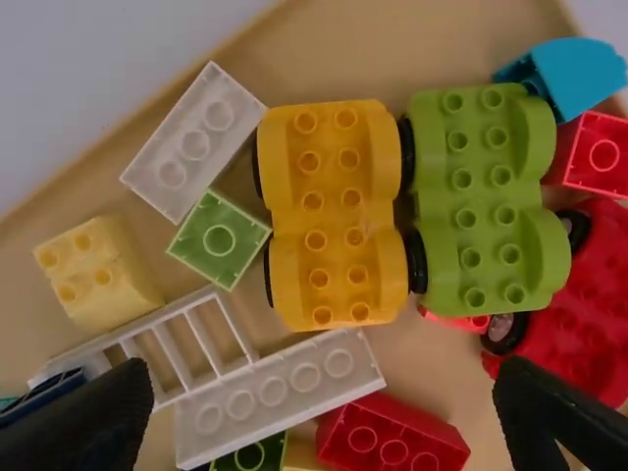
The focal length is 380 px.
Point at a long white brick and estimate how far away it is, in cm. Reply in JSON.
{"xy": [286, 393], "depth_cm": 17.3}
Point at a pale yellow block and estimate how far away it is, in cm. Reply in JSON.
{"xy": [94, 274], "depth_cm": 16.4}
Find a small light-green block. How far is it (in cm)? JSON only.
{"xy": [218, 238], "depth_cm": 16.4}
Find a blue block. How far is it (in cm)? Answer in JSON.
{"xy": [574, 78], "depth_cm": 15.2}
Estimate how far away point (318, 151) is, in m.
0.16
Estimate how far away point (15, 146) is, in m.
0.18
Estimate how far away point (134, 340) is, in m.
0.18
